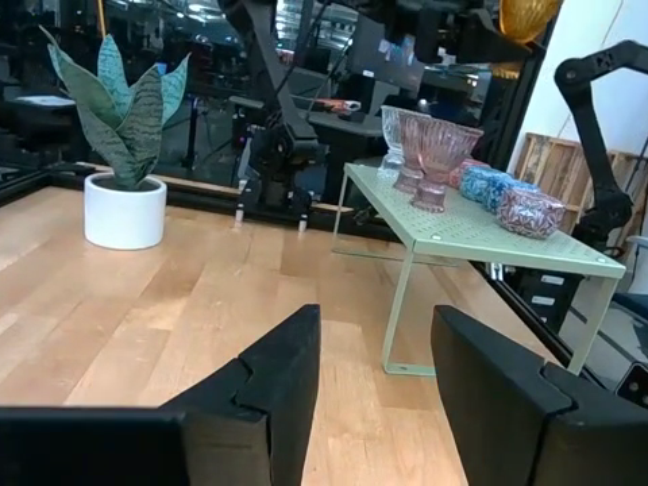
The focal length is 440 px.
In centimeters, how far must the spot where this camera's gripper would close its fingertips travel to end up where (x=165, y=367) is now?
30.0

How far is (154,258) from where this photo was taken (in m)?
0.54

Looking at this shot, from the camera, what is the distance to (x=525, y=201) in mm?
429

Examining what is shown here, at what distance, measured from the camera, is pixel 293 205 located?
76.7cm

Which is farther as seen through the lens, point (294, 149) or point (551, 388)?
point (294, 149)

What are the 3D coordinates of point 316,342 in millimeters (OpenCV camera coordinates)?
(-1, 20, 90)

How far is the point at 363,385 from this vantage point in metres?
0.39

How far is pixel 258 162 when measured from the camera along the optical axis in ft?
2.38

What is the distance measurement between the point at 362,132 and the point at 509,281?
534 mm

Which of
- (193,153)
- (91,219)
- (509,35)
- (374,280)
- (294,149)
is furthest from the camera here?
(193,153)

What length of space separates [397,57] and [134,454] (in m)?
1.46

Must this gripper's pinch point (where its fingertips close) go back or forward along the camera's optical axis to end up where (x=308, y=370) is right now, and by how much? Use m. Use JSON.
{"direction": "back", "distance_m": 0.025}

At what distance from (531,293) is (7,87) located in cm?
213.1

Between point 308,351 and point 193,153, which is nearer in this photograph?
point 308,351

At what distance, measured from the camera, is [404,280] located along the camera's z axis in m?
0.38

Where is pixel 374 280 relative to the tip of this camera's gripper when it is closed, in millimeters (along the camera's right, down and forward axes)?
(58, 32, 502)

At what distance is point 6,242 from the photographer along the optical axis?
0.51 meters

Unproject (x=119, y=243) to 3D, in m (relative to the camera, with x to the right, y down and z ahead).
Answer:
(-0.252, 0.001, 0.544)

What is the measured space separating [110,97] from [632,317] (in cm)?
188.0

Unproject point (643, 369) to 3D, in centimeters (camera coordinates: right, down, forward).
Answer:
(29.7, 11.8, 39.4)

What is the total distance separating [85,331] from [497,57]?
19.90 inches

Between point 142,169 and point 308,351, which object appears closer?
point 308,351

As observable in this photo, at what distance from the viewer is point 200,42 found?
311.4 centimetres

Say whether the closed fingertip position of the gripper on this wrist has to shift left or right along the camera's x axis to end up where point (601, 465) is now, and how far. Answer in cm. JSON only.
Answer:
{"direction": "right", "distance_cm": 1.8}

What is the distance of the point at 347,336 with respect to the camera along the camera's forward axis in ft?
1.50

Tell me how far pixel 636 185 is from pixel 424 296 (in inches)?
154.96

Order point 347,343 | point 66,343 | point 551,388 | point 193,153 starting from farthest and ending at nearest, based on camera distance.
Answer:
point 193,153, point 347,343, point 66,343, point 551,388
